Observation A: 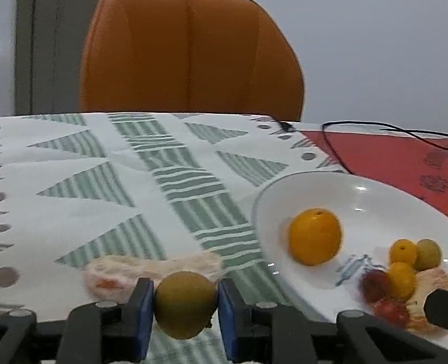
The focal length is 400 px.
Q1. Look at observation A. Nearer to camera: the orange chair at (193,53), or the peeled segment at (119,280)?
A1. the peeled segment

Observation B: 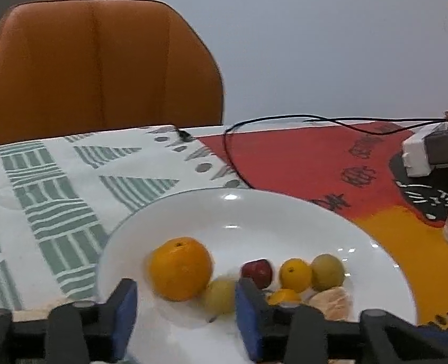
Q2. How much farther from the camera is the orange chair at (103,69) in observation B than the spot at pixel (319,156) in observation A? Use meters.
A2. 0.272 m

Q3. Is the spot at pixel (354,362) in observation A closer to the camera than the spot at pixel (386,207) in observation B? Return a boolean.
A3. true

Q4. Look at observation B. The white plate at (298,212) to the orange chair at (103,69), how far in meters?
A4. 0.557 m

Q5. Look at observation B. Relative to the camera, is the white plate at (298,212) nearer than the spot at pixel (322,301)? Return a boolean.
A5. false

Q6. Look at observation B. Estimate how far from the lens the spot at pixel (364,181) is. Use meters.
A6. 0.492 m

